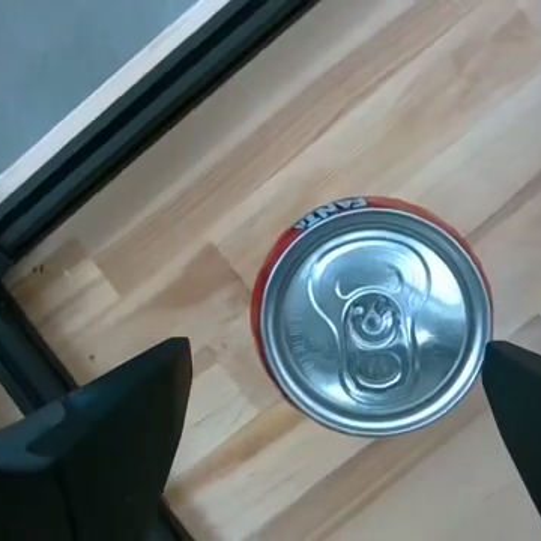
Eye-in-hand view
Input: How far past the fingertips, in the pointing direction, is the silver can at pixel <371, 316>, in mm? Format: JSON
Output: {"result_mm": 9}
